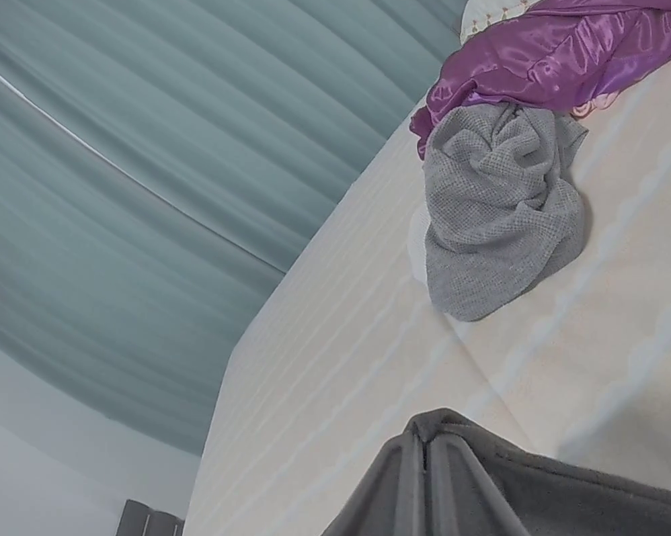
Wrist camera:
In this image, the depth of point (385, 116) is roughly 1.427 m.
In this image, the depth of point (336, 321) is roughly 0.586 m.
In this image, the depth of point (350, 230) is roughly 0.852 m.
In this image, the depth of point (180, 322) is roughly 1.899 m.
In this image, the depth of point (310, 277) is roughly 0.937 m.
